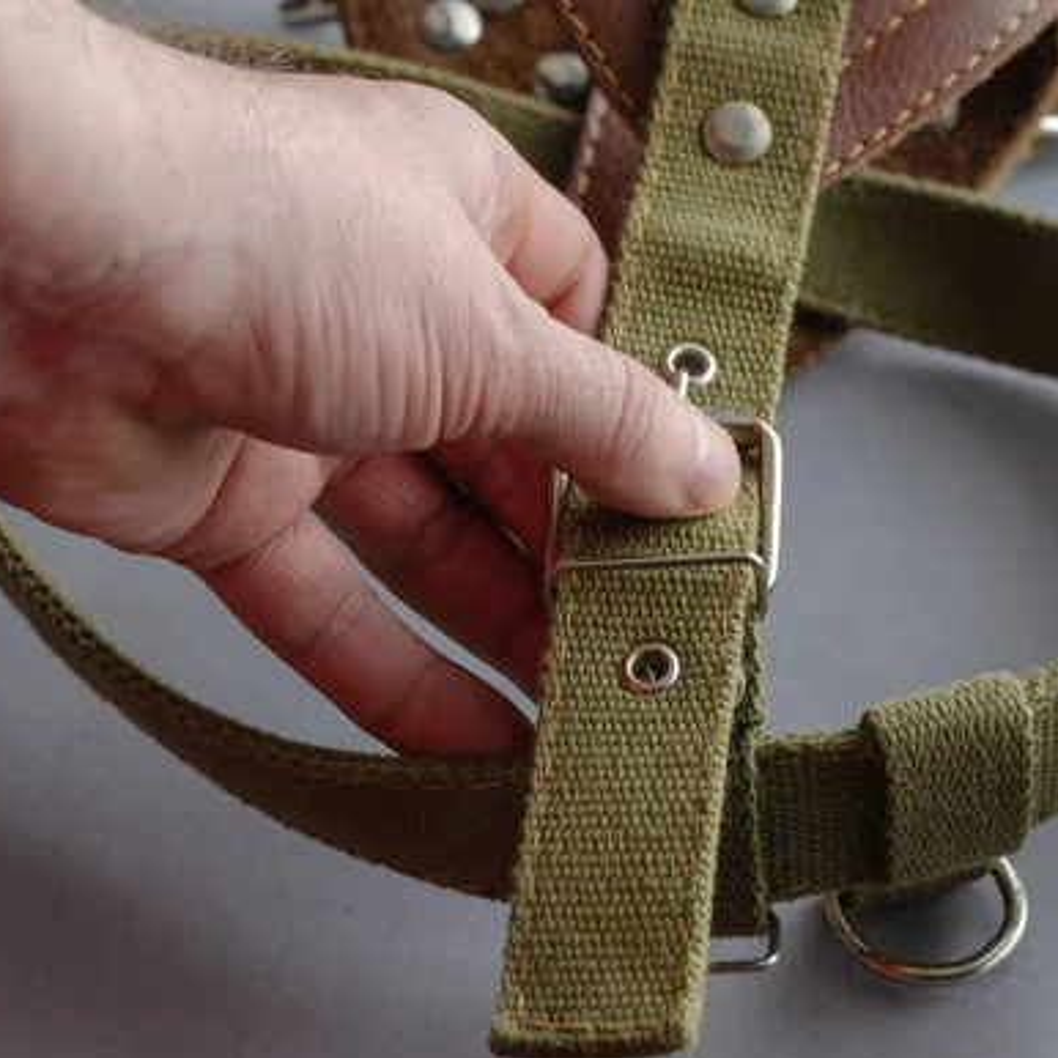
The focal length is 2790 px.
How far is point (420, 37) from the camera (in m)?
0.592
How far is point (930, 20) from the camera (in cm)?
52.7
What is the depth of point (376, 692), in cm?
47.8
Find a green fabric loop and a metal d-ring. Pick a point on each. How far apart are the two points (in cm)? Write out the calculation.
Green fabric loop: pixel (955, 777), depth ≈ 43.9 cm
Metal d-ring: pixel (936, 968), depth ≈ 46.5 cm
Gap across the image ≈ 3.4 cm
Depth gap = 46.5 - 43.9 = 2.6 cm
Distance = √(gap across the image² + depth gap²) = √(3.4² + 2.6²) = 4.3 cm
